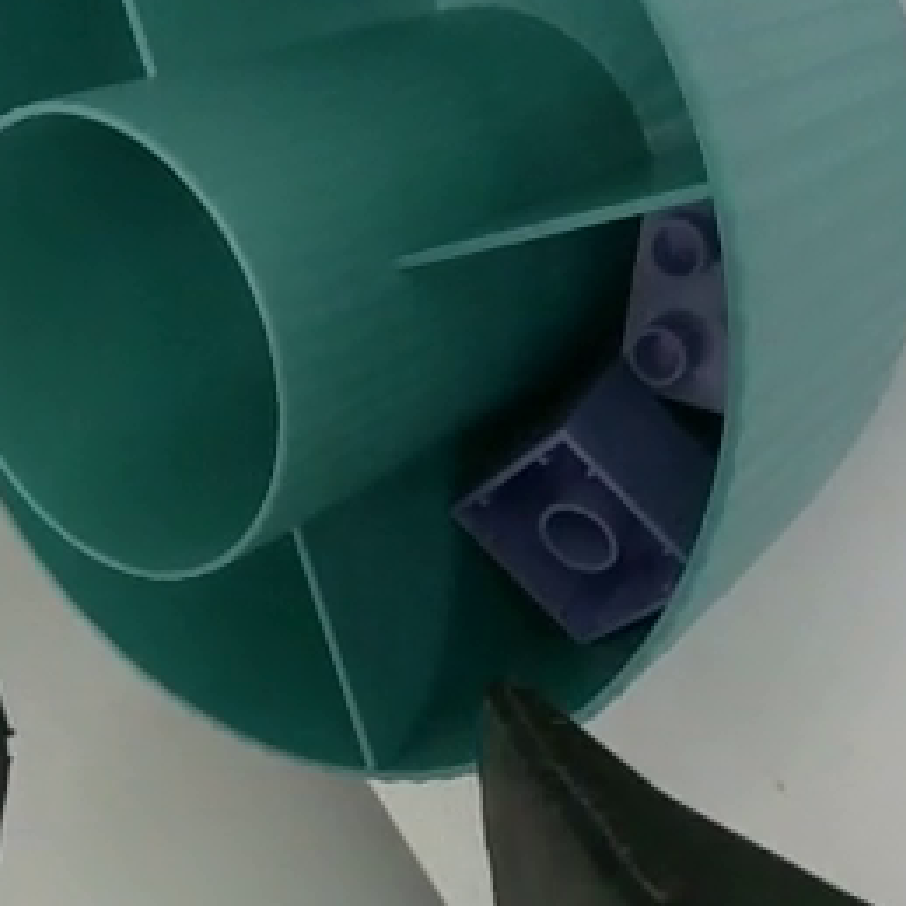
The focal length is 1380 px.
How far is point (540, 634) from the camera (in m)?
0.23
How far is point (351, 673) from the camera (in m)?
0.20
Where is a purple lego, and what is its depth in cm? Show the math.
Pixel: (592, 515)
Endpoints: (526, 589), (687, 428)
Size in pixels = sqrt((687 - 526)^2 + (589 - 428)^2) = 228 px
Actual size: about 3.5 cm
Distance = focal length * actual size / size in pixels = 1380 * 3.5 / 228 = 21.2 cm
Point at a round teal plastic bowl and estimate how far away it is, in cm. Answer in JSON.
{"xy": [323, 26], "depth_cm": 20.3}
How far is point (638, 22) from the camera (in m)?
0.21
